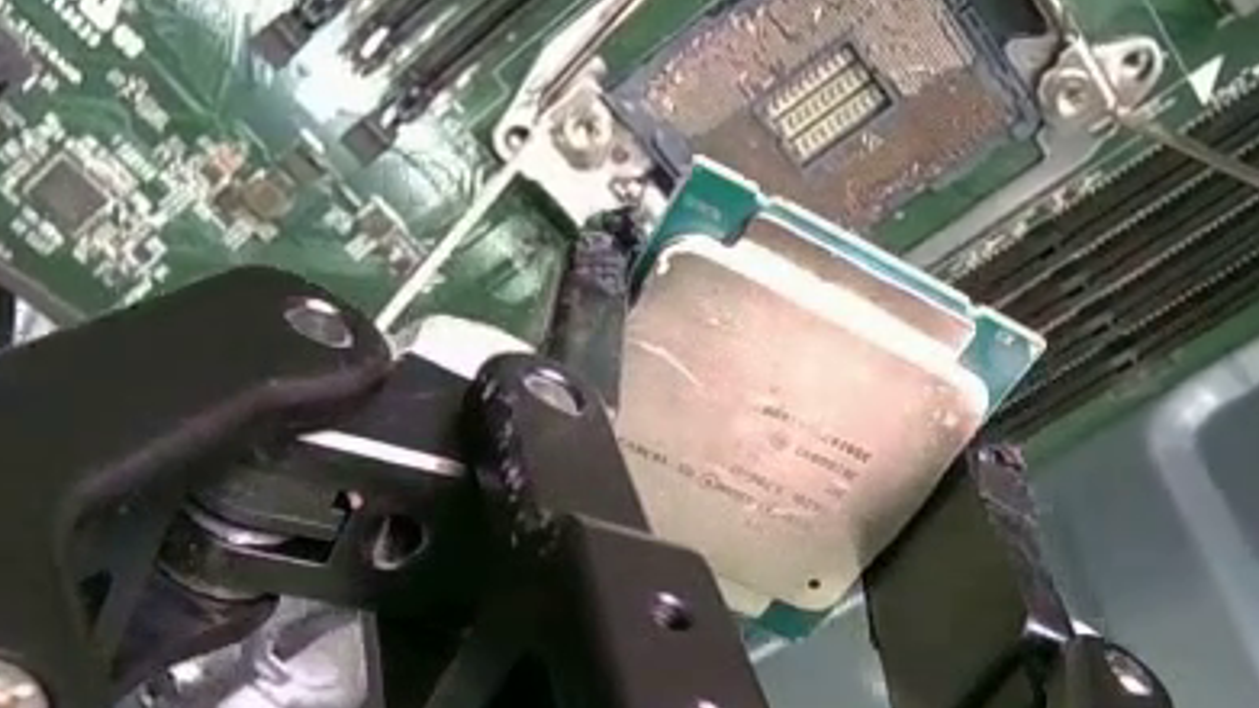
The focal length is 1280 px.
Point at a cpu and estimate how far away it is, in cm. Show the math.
Position in the image: (796, 403)
Edges: (625, 326), (926, 494)
Apparent size = √((926 − 625)² + (494 − 326)²) = 345 px
True size ≈ 4.2 cm
Depth = focal length × true size ÷ apparent size = 1280 × 4.2 ÷ 345 = 15.6 cm
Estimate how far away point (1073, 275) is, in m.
0.240
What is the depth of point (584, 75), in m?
0.221
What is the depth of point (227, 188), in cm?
23.5
